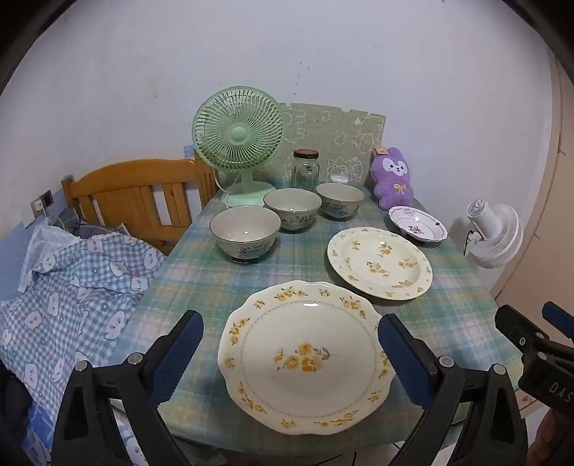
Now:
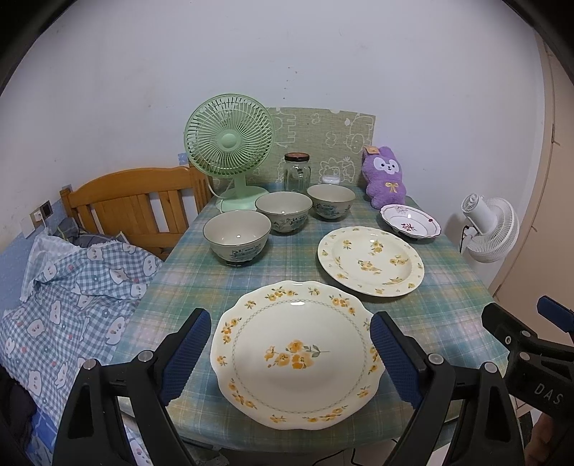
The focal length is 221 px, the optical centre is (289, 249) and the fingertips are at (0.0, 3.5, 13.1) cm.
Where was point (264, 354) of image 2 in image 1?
[273, 356]
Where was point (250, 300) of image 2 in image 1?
[259, 299]
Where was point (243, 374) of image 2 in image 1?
[251, 377]
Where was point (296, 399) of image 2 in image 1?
[305, 403]
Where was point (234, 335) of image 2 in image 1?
[242, 336]
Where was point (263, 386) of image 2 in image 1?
[272, 389]
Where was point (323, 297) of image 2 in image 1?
[334, 298]
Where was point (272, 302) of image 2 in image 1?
[281, 302]
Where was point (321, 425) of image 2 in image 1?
[332, 430]
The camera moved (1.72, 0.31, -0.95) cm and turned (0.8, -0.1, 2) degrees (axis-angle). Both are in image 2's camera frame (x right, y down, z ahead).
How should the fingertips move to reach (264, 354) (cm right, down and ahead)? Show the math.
Match in image 1: (273, 356)
Lens distortion: too large to triangulate
Depth by eye ≈ 25.8 cm
Right of the camera ≈ -3.2 cm
Down from the camera ≈ 13.3 cm
Offset = (right, down, depth) - fingertips = (-3.2, 13.3, 25.8) - (0.0, 3.5, 13.1) = (-3.2, 9.8, 12.7) cm
Would closing now pinch that exact spot? no
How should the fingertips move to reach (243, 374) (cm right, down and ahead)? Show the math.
Match in image 1: (251, 377)
Lens distortion: too large to triangulate
Depth by eye ≈ 22.8 cm
Right of the camera ≈ -5.5 cm
Down from the camera ≈ 14.7 cm
Offset = (right, down, depth) - fingertips = (-5.5, 14.7, 22.8) - (0.0, 3.5, 13.1) = (-5.5, 11.2, 9.7) cm
Would closing now pinch that exact spot? no
